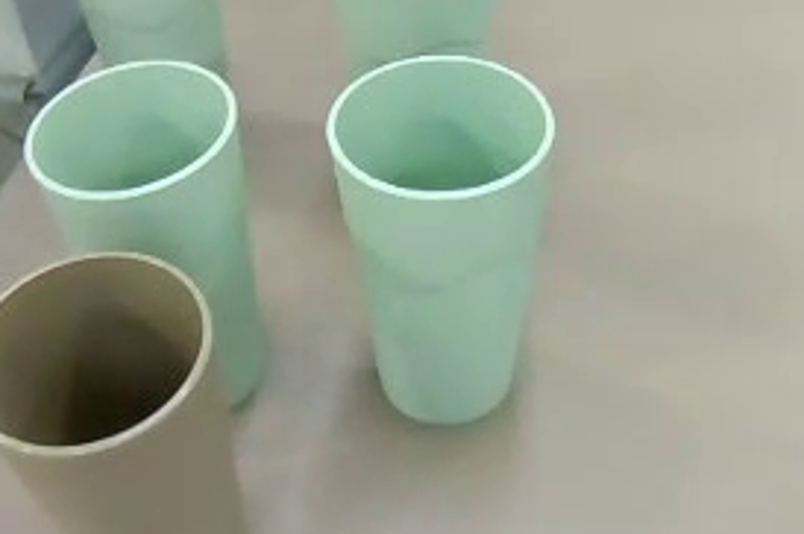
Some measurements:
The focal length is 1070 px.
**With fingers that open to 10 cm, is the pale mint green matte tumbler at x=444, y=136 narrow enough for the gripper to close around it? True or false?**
True.

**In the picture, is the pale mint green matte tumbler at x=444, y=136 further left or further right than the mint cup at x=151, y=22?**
right

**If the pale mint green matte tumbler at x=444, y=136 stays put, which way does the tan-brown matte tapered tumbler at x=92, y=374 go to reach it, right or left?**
right

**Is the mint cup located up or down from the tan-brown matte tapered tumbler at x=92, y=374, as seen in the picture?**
up

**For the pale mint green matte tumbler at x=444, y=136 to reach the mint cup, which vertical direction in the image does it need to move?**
up

